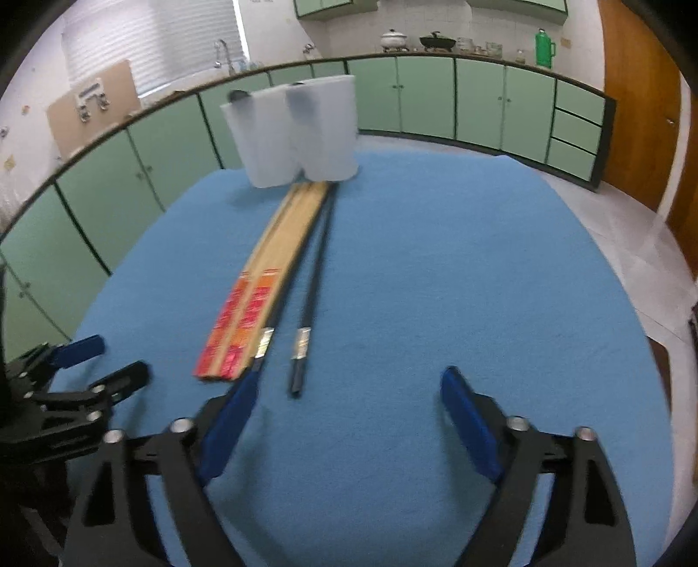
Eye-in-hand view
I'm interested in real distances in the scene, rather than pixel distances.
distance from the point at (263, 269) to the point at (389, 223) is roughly 11.2 centimeters
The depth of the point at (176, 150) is 103.7 centimeters.
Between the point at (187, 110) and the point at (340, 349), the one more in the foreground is the point at (340, 349).
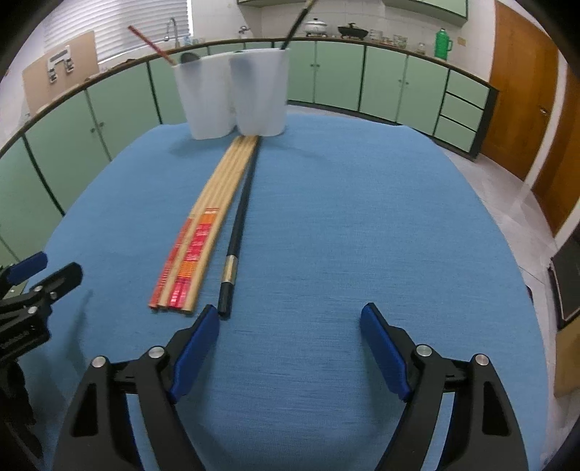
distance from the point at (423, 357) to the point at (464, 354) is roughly 7.1 centimeters
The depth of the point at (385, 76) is 135.9 centimeters.
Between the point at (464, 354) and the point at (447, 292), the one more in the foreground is the point at (464, 354).
